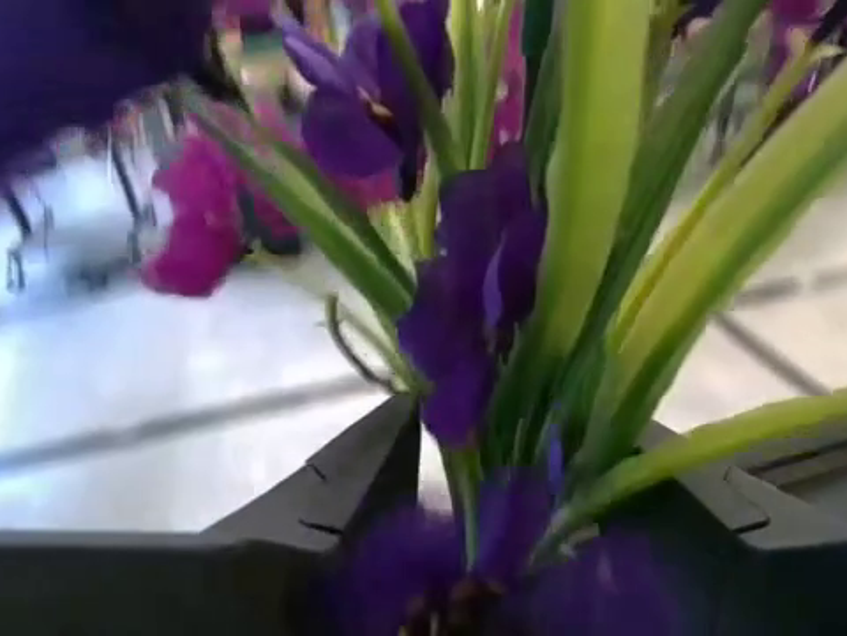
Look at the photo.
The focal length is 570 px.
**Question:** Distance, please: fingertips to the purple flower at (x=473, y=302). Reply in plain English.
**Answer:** From the fingertips, the distance to the purple flower at (x=473, y=302) comes to 3.1 centimetres.

